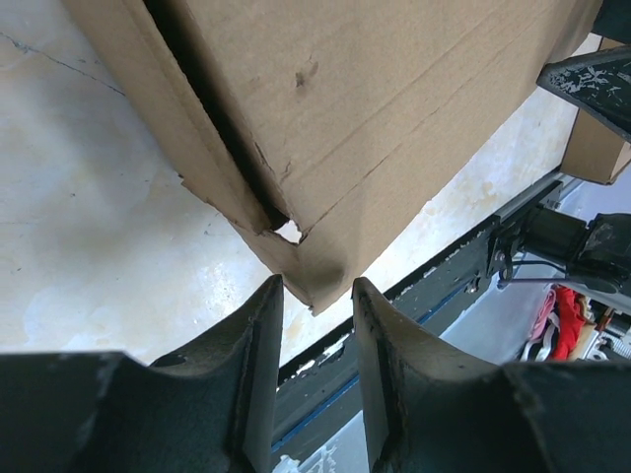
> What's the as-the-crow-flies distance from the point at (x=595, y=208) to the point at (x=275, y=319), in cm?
~81.9 centimetres
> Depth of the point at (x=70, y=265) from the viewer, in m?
0.144 metres, roughly.
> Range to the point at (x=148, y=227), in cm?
16.0 centimetres or so.
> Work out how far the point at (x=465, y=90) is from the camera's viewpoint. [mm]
It's about 155 millimetres away.
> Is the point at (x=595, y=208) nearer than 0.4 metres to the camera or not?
no
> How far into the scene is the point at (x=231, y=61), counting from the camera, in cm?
8.2 centimetres from the camera.
